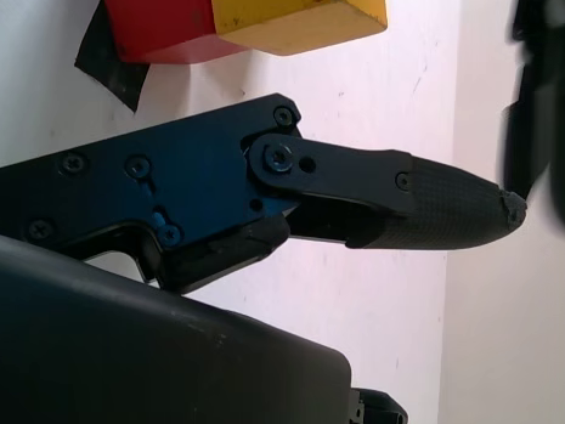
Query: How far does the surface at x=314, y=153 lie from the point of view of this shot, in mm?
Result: Approximately 93 mm.
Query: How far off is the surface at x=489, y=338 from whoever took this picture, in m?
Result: Approximately 0.49 m.
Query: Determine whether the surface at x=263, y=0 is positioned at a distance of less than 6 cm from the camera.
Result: No.
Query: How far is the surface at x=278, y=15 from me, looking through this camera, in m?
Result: Approximately 0.14 m.
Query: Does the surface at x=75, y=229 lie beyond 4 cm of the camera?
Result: Yes.
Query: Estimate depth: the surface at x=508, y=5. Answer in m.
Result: Approximately 0.68 m.
